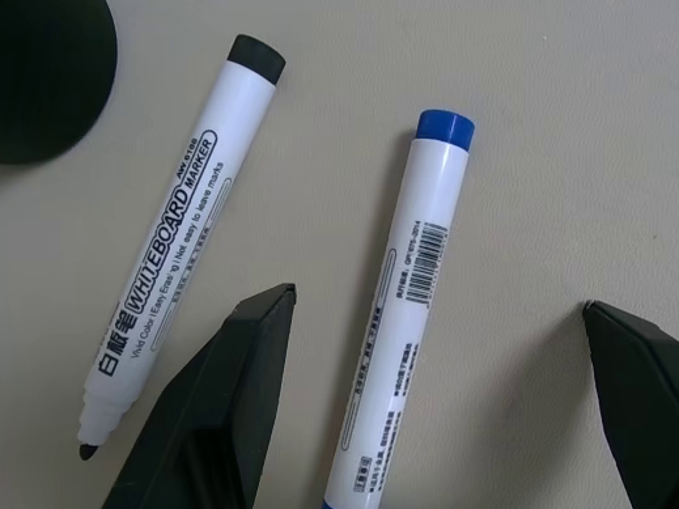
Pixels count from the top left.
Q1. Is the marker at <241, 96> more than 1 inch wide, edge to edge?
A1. No

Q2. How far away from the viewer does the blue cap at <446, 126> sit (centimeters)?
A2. 12.7 centimeters

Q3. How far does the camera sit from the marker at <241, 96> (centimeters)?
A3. 13.4 centimeters

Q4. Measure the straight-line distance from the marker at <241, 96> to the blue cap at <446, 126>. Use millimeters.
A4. 54 millimeters

